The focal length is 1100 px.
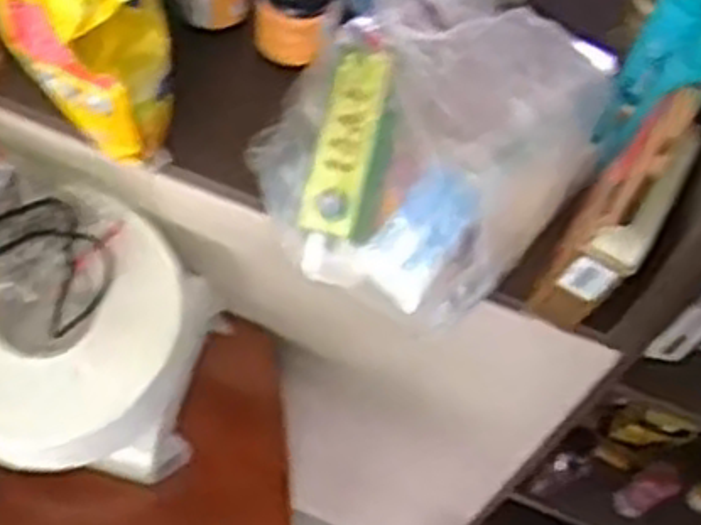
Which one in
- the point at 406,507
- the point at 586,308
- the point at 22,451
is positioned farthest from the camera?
the point at 406,507

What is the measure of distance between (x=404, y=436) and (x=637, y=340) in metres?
0.501

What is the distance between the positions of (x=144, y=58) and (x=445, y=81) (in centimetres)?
21.3

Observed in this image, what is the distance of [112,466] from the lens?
95.0cm

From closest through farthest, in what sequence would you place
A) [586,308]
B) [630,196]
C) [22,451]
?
1. [630,196]
2. [586,308]
3. [22,451]

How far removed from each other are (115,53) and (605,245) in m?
0.349

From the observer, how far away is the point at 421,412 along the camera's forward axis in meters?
1.214

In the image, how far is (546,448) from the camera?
45.77 inches

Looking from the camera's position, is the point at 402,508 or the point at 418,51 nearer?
the point at 418,51

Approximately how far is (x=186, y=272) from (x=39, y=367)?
179 mm

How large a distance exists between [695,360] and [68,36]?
585 mm

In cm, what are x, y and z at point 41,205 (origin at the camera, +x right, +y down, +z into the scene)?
(-24.8, -4.6, 86.3)

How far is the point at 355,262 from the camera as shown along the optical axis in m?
0.796

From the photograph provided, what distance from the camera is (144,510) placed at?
3.331 ft

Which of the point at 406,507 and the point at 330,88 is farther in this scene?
the point at 406,507

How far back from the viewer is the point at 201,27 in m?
0.890

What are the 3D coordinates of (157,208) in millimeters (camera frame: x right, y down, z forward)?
(-166, -47, 939)

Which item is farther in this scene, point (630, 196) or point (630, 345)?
point (630, 345)

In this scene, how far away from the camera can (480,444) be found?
1.219 meters

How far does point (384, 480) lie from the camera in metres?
1.418

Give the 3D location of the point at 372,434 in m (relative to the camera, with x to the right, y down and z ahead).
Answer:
(0.024, 0.204, 1.324)

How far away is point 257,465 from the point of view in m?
1.016

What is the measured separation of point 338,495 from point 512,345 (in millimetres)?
574
